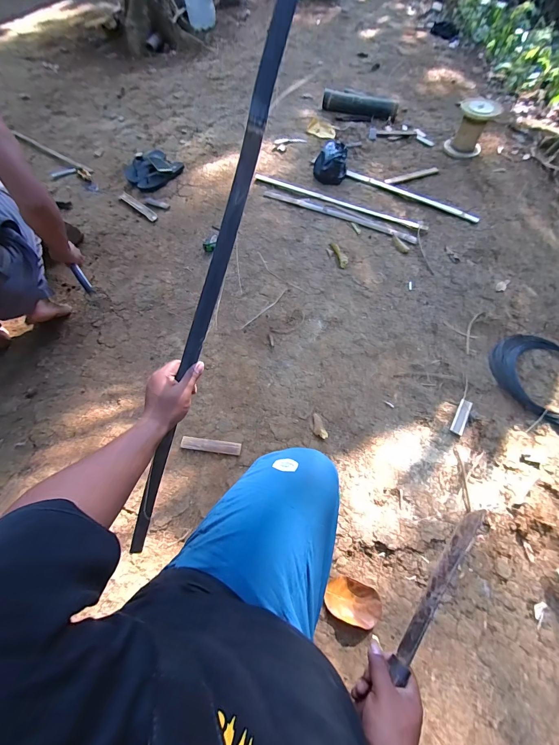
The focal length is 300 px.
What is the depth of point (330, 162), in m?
1.499
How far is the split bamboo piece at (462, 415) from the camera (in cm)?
93.7
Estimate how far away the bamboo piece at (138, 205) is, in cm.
142.8
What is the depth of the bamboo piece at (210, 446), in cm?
86.7
